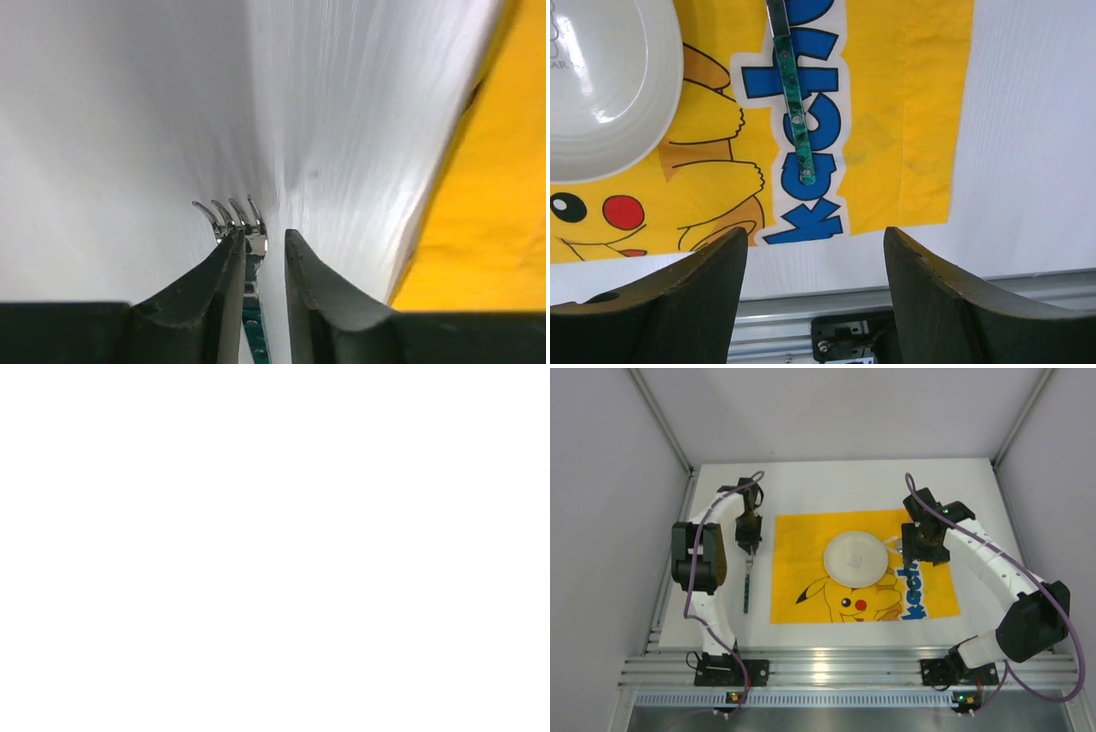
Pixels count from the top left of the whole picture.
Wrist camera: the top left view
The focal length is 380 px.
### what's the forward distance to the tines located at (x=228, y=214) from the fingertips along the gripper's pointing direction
1.9 cm.

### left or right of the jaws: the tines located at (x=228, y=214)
Left.

